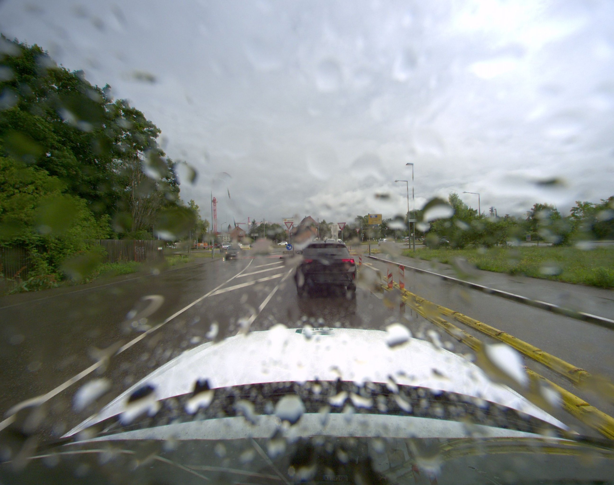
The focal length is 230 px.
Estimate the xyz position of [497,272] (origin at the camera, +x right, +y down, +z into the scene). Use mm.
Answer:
(7254, 1216, 8953)

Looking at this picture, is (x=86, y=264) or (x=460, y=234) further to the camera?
(x=460, y=234)

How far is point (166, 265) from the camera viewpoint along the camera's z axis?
17.4 metres

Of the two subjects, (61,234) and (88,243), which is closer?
(61,234)

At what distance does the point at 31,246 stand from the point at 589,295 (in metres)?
17.9

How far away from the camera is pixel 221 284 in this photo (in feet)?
28.9

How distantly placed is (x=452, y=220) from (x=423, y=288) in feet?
67.2

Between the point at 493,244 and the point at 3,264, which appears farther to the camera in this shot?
the point at 493,244

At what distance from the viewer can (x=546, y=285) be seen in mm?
6595

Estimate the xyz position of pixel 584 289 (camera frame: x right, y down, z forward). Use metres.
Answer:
(6.94, 1.22, 5.83)

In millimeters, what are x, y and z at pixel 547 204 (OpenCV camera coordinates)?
(72820, -11196, 70809)

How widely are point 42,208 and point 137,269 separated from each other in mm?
5080

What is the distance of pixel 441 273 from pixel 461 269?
5.13 ft

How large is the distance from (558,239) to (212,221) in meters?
40.5

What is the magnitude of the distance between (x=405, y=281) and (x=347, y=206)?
14.8 m

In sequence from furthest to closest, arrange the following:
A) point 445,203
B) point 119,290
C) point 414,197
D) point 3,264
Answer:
point 445,203, point 414,197, point 119,290, point 3,264

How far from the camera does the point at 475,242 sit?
76.3 ft

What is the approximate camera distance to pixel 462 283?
7883mm

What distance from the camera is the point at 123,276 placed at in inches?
490

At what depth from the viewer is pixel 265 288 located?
7.60 metres

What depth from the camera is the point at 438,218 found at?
25016mm

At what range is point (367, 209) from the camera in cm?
2554

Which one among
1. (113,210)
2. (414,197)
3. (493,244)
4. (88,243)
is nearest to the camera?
(88,243)
